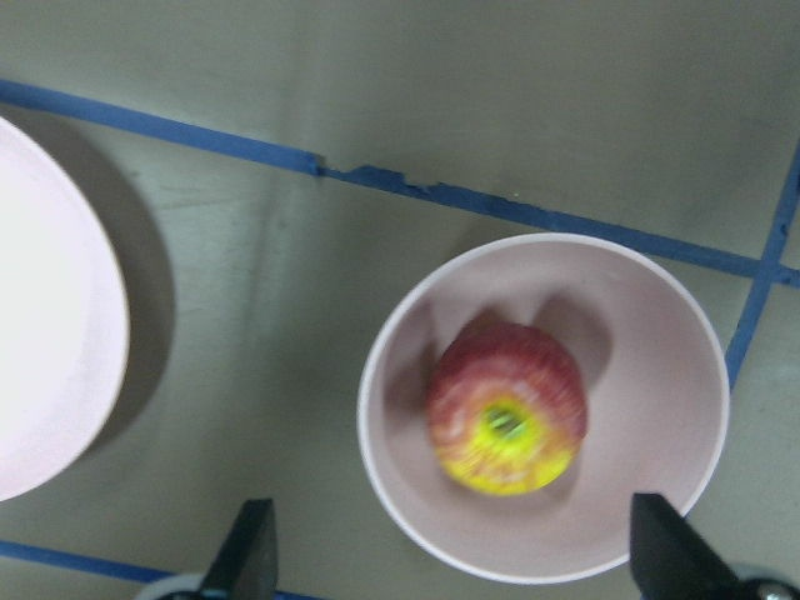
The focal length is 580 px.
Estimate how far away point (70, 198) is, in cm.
25.4
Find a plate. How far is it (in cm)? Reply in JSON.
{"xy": [65, 328], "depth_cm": 28.2}
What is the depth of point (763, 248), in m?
0.289
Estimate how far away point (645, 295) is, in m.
0.245
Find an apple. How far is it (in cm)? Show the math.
Position in the image: (506, 399)
Edge pixels: (489, 325), (523, 493)
Span in the image = sqrt((523 - 489)^2 + (493 - 325)^2) = 171 px
Physical span: about 7.5 cm
Distance from the camera = focal length * physical span / span in the image = 580 * 7.5 / 171 = 25.4 cm
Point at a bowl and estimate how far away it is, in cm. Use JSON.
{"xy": [640, 338], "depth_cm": 27.0}
